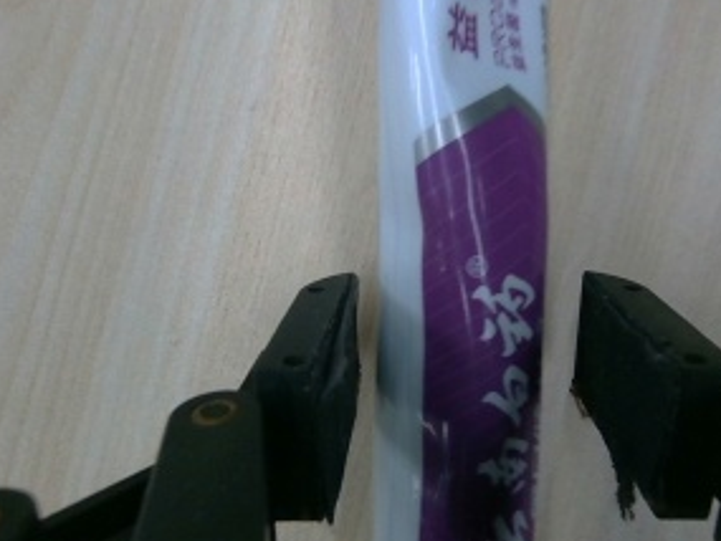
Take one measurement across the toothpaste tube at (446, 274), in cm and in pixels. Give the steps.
True span ≈ 2.6 cm
Endpoints: (380, 274), (542, 276)
Span in the image = √((542 − 380)² + (276 − 274)²) = 162 px
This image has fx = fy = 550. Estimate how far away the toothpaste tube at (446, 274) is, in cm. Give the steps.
Depth = focal length × true span ÷ span in the image = 550 × 2.6 ÷ 162 = 8.8 cm
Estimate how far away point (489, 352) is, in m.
0.09
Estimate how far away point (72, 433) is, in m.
0.12
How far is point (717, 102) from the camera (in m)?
0.12
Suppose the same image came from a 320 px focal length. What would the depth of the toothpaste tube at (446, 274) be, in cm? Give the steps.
Depth = focal length × true span ÷ span in the image = 320 × 2.6 ÷ 162 = 5.1 cm
